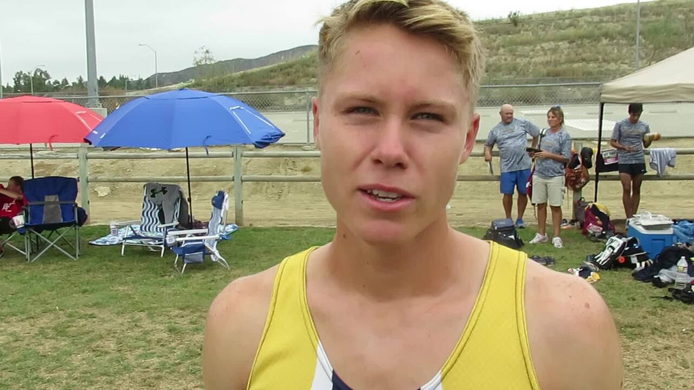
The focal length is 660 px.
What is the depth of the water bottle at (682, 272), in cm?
611.3
